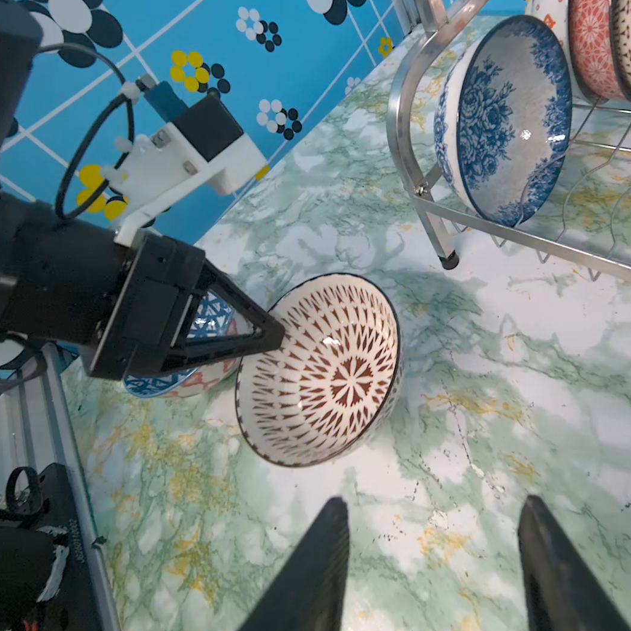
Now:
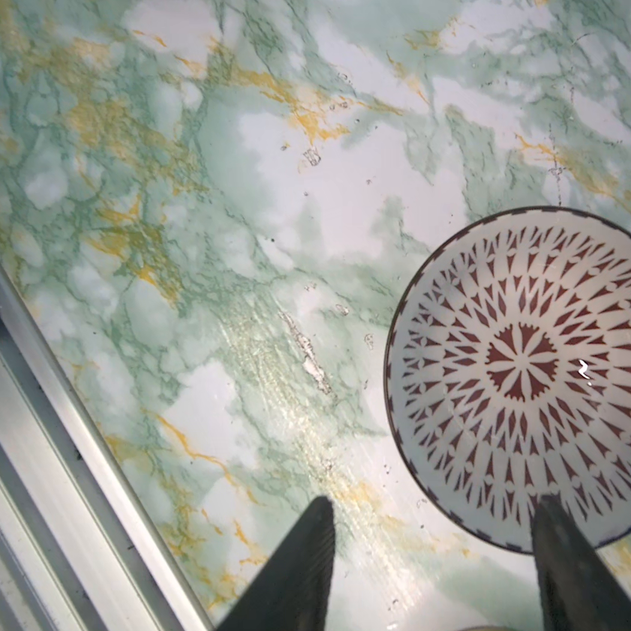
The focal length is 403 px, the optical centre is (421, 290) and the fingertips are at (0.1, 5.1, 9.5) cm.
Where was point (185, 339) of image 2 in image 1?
out of view
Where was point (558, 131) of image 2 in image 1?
[447, 381]
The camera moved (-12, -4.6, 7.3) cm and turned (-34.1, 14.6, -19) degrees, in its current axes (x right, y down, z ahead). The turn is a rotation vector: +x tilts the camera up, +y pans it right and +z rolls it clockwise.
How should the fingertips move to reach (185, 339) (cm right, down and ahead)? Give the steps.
Same point in image 1: out of view, so can't triangulate
Depth by eye ≈ 19.8 cm
Right of the camera ≈ -11.7 cm
Down from the camera ≈ 2.3 cm
From the fingertips = (right, down, depth) - fingertips = (-11.7, 2.3, 19.8) - (0.1, 5.1, 9.5) = (-11.8, -2.8, 10.3) cm
Between the fingers? no
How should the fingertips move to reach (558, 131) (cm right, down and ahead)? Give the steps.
Same point in image 1: (447, 381)
Lens distortion: small
Corrected for the turn = (447, 381) rotated by (34.1, -14.6, 19) degrees = (350, 120)
Shift in x = 350 - 558 = -208 px
Pixels from centre = 350 - 421 = -71 px
Depth = (focal length · move right - pixels from centre · move ahead) / shift = (403 · (-12) - (-71) · 7.3) / (-208) = (-4836 - (-518.3)) / (-208) = -4317.7 / (-208) = 20.8 cm
Right of the camera ≈ 7.0 cm
Down from the camera ≈ -7.6 cm
From the fingertips = (right, down, depth) - fingertips = (7.0, -7.6, 20.8) - (0.1, 5.1, 9.5) = (6.9, -12.7, 11.3) cm
Between the fingers? no
